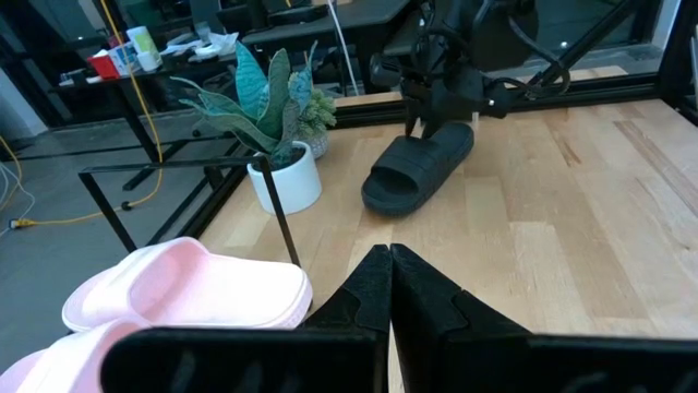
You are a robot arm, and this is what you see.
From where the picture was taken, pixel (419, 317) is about 6.7 centimeters away.
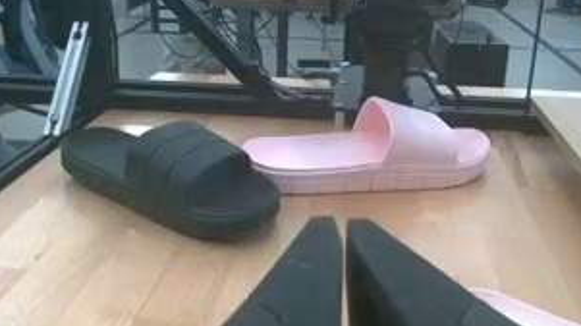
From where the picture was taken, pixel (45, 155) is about 64.3 centimeters away.
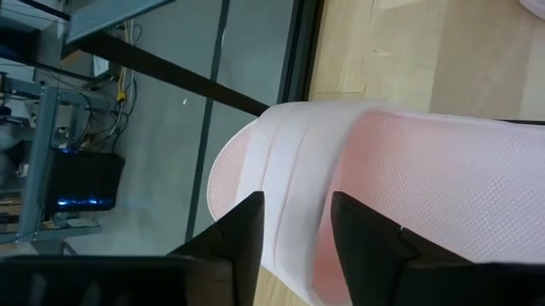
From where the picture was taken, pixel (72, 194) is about 220.8 centimeters away.
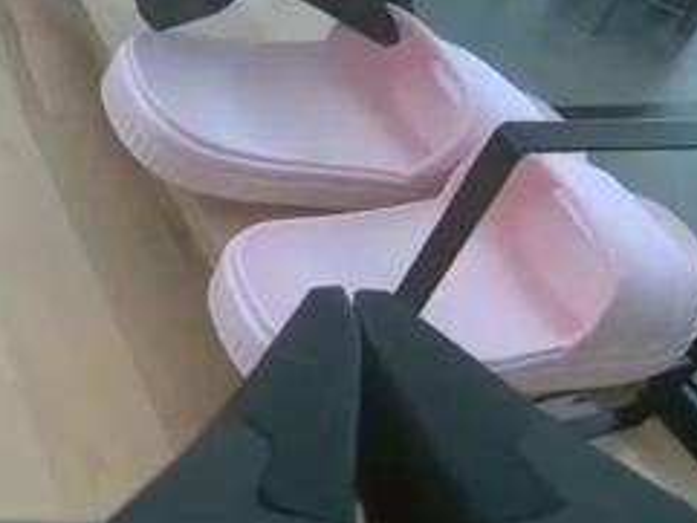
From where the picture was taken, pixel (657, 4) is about 374.8 centimeters away.
